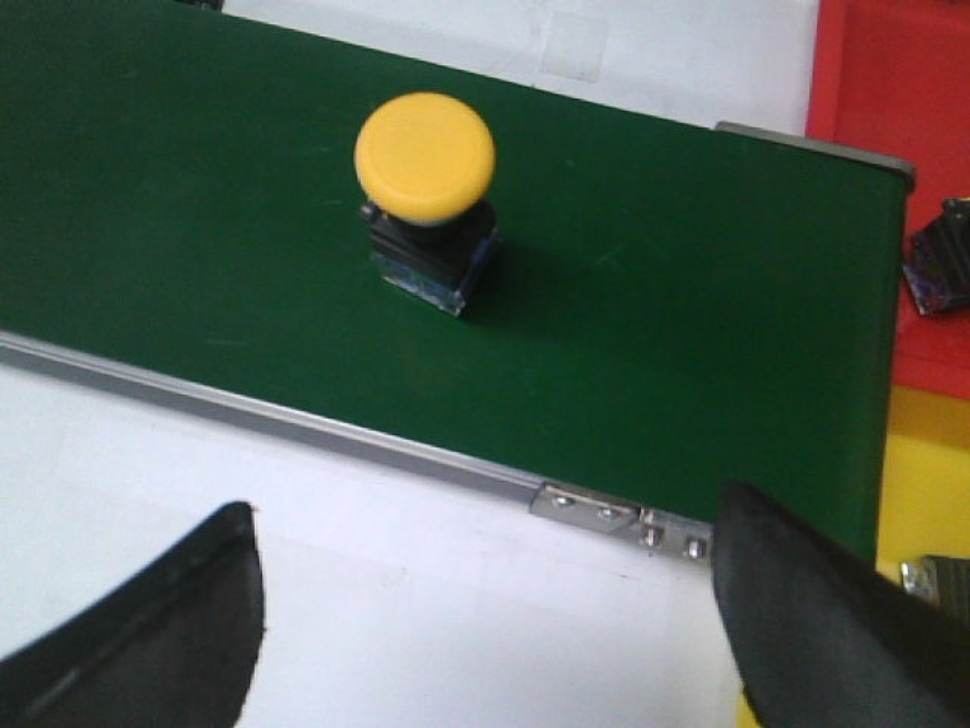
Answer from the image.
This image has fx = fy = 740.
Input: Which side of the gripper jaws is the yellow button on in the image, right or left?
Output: left
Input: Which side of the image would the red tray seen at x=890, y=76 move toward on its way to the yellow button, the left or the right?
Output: left
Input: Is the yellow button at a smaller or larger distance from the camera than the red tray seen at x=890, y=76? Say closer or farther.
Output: closer
